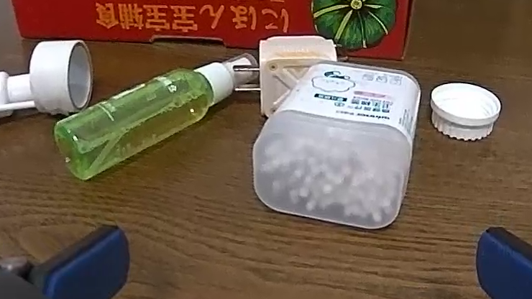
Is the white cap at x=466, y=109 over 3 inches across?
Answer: no
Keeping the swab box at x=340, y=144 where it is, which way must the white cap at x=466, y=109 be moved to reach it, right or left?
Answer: left
